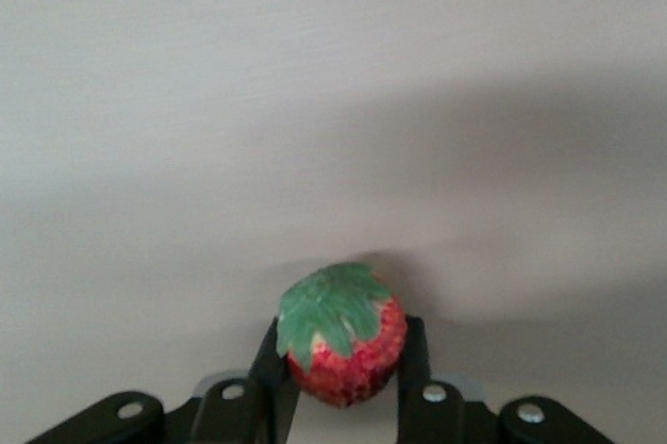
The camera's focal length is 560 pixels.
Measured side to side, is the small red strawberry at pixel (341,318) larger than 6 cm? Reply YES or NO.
NO
